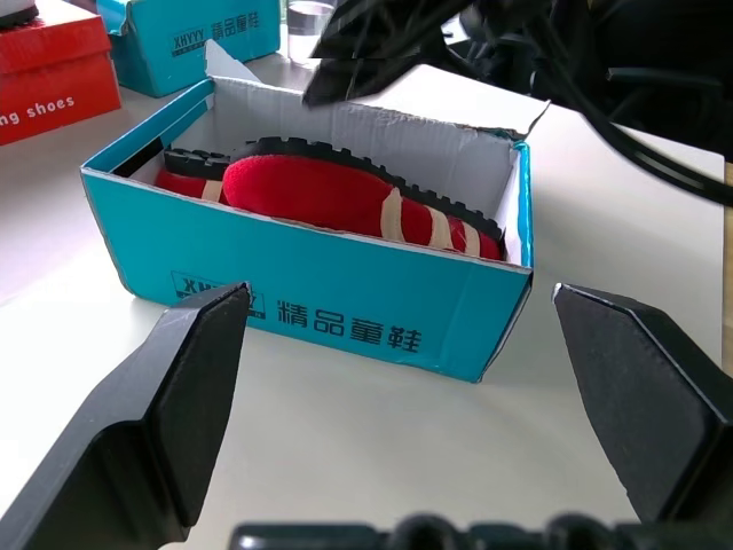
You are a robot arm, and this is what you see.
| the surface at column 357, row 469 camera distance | 16.8 centimetres |
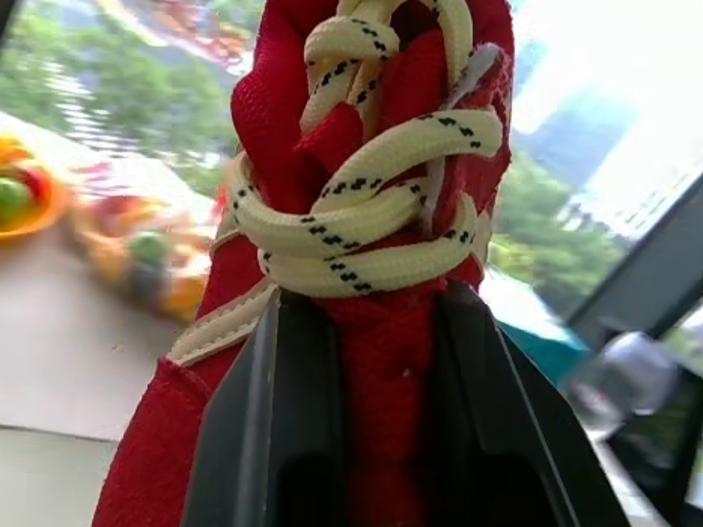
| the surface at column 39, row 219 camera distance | 44.6 centimetres |
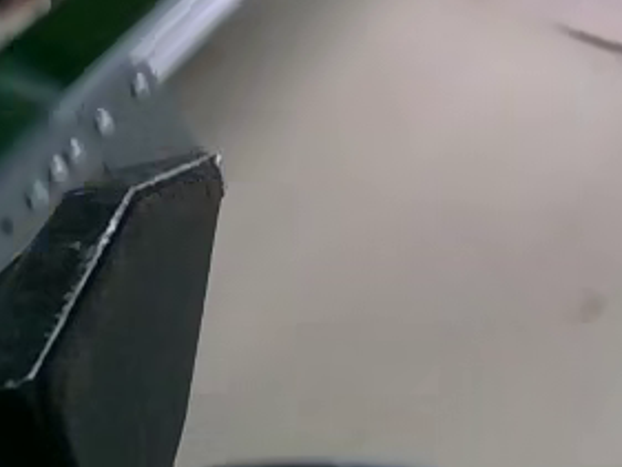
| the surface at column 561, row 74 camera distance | 36.3 centimetres |
